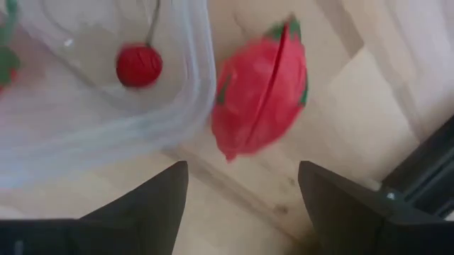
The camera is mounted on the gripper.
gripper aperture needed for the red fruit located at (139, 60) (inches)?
0.9 in
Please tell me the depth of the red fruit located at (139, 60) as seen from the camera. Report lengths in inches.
4.7 in
